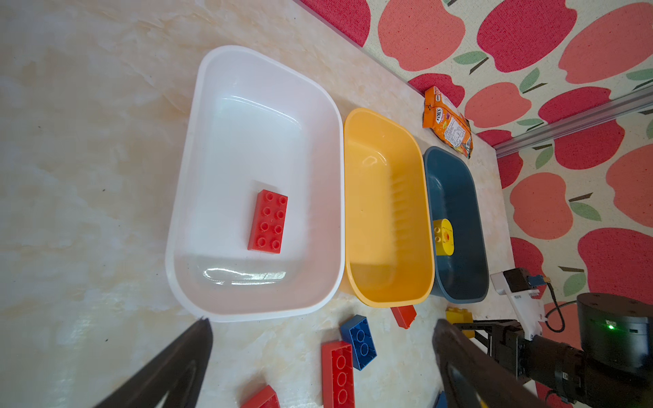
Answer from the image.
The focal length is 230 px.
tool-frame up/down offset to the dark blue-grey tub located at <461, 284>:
23.8 cm down.
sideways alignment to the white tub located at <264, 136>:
7.1 cm left.
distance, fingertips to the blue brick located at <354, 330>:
22.9 cm.
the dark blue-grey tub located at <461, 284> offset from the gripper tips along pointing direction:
25.4 cm.
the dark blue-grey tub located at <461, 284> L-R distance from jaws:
26.7 cm right.
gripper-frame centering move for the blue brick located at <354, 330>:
4.4 cm right, 18.4 cm down.
